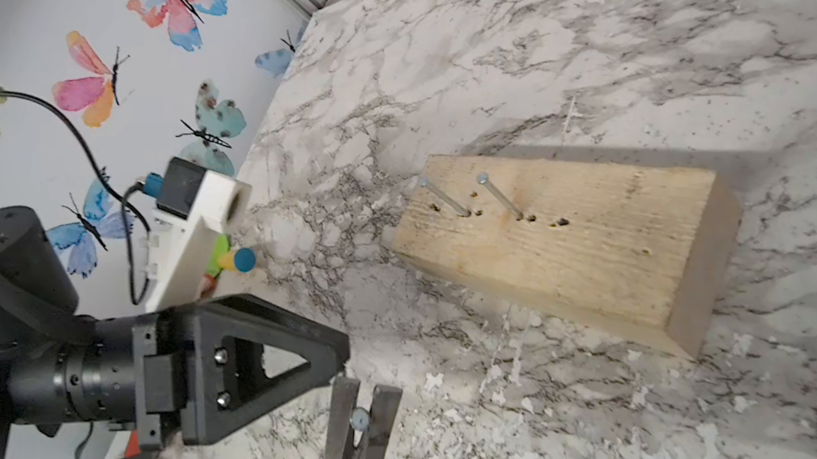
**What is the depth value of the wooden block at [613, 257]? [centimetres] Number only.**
27.8

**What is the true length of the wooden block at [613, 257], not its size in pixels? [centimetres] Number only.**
18.7

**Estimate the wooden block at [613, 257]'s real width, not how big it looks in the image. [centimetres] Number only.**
8.3

